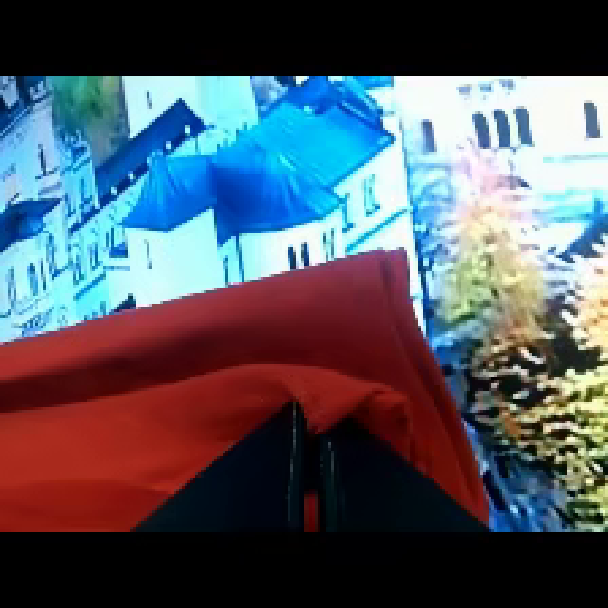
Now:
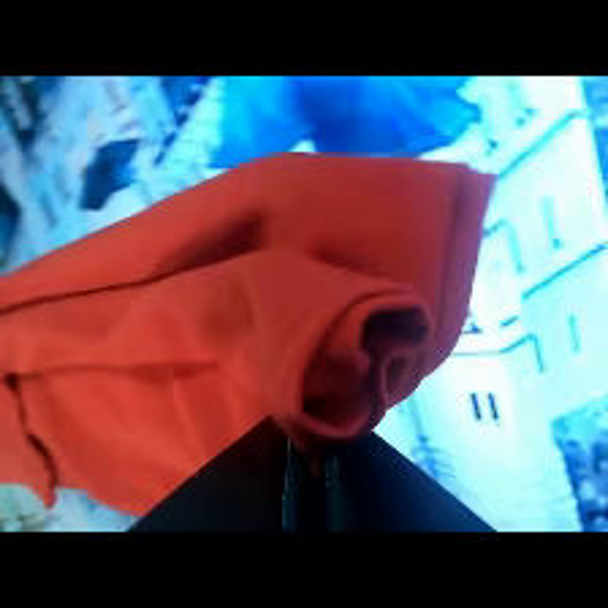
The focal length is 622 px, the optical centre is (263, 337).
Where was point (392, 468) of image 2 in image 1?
on the gripper
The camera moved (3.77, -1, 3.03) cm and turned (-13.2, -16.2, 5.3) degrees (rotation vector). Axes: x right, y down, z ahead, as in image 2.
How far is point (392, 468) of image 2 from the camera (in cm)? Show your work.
Same point in image 1: it moves with the camera, so can't triangulate
Depth by eye ~ 12.5 cm
